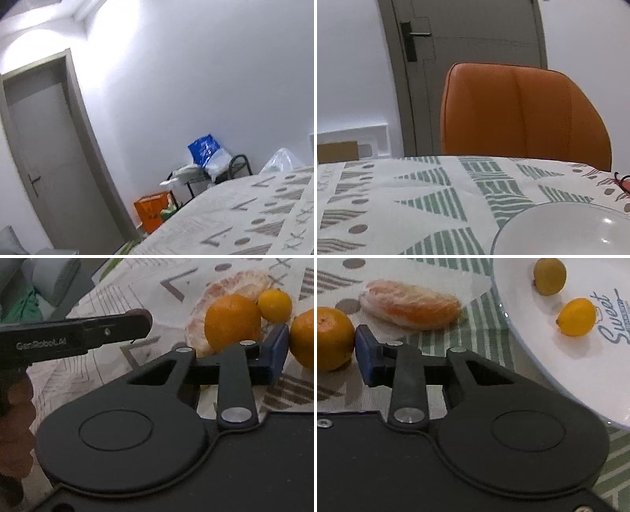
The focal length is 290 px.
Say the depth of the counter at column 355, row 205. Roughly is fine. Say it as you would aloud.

Thirty-one centimetres.

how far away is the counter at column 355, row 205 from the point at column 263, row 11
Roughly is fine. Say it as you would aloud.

One hundred sixty-six centimetres.

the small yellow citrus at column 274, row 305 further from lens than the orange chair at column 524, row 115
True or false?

False.

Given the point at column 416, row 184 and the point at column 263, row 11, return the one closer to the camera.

The point at column 416, row 184.

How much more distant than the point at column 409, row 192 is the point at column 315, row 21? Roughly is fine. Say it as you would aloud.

Eighty-seven centimetres.

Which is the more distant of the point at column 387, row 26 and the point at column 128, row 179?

The point at column 128, row 179.

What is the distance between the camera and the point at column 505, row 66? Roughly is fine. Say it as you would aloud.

Fifty-one centimetres.

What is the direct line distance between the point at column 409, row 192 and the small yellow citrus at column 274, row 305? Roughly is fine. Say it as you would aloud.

Twenty-one centimetres.

